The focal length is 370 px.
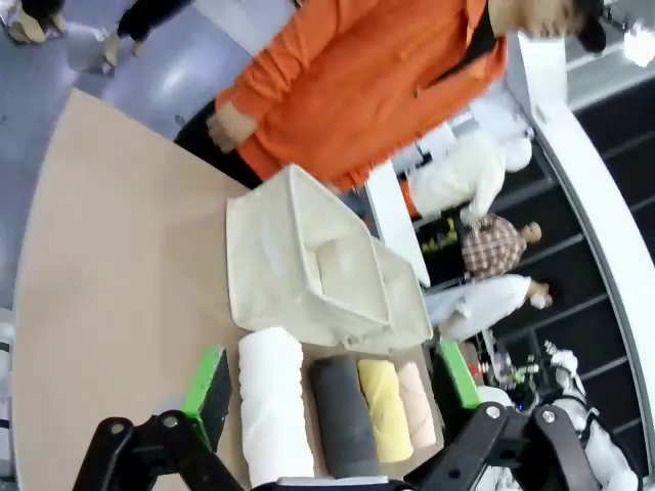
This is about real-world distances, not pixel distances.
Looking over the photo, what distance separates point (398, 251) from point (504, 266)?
2.339 metres

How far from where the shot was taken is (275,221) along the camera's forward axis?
52.9 centimetres

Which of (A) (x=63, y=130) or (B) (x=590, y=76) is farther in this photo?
(B) (x=590, y=76)

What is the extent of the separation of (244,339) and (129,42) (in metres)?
2.052

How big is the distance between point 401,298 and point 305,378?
0.465 metres

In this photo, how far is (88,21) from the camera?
1.418m

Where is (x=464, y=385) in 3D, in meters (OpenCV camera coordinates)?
(0.046, 0.044, 0.112)

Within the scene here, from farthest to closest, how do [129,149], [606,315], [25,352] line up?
[606,315]
[129,149]
[25,352]

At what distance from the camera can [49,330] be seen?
276mm

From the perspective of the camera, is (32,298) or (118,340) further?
(118,340)

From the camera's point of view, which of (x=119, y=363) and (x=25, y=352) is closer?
(x=25, y=352)

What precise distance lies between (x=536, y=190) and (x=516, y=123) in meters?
1.051

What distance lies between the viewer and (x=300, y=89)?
61.7 cm

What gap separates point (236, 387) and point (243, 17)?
3.208 meters

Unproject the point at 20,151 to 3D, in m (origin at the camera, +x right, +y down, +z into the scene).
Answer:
(-1.117, -0.363, 0.990)

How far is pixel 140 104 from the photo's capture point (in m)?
1.641

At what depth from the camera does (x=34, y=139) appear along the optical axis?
104.9 centimetres

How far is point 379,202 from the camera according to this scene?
154.8 centimetres

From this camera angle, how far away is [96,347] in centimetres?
31.5

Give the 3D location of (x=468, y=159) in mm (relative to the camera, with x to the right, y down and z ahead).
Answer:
(890, -581, 2174)

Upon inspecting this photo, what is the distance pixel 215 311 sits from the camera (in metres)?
0.487

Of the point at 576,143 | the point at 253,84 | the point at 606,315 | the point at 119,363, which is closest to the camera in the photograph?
the point at 119,363

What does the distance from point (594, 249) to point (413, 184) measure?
114.17 inches
